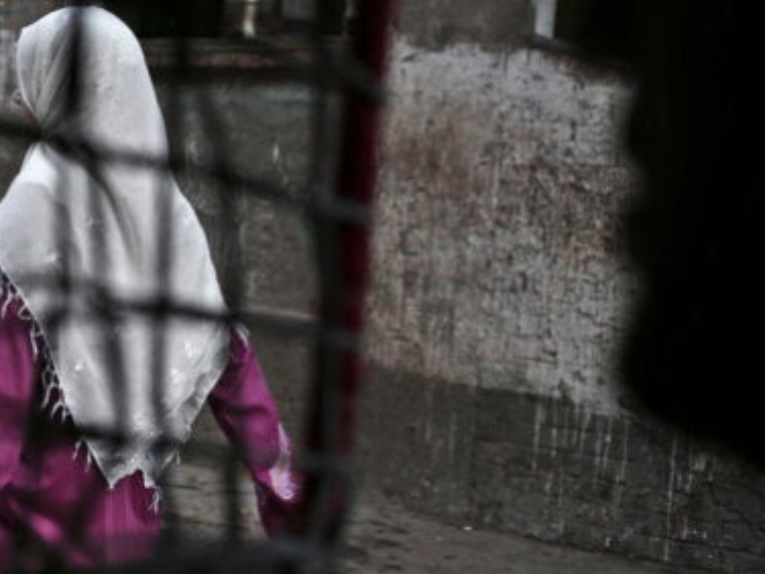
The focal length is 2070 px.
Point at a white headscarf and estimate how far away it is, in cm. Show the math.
Position in the image: (108, 247)
Edges: (64, 11), (153, 483)
Size in pixels = √((153 − 64)² + (483 − 11)²) = 480 px
Real size ≈ 85.0 cm
Depth = focal length × real size / size in pixels = 2070 × 85.0 / 480 = 366.6 cm
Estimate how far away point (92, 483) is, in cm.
452.3
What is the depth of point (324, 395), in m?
3.18
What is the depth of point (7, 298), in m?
4.47
